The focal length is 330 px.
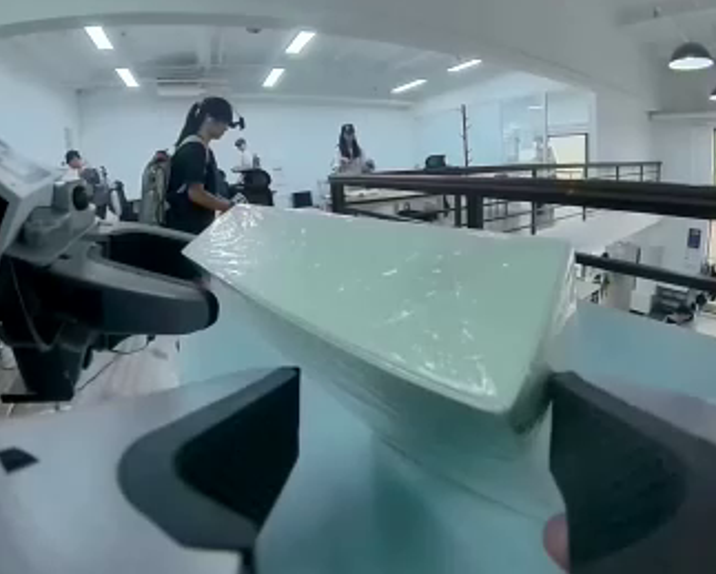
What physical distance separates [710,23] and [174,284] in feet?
22.45

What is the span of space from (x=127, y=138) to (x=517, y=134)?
281.75 inches

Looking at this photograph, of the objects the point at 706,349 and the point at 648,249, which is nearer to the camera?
the point at 706,349

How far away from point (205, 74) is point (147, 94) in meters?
1.16

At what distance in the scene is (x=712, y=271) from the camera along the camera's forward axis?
4.83 meters

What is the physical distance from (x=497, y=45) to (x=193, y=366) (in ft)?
12.12

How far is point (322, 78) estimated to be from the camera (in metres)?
5.57

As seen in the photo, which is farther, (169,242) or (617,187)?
(617,187)

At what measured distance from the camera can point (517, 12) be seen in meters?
2.57

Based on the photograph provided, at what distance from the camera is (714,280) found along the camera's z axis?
0.53 m

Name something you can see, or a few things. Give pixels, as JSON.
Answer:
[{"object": "box", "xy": [402, 284]}]

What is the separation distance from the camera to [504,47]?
104.46 inches

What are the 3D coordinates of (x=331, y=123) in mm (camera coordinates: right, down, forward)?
(-621, -3227, 6155)

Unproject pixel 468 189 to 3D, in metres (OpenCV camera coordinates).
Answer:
(0.422, -0.368, 1.186)

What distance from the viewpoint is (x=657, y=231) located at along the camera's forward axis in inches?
219.13

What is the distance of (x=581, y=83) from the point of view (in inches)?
134.04

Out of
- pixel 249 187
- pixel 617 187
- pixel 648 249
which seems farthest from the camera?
pixel 648 249

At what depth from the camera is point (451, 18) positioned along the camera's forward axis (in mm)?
2334
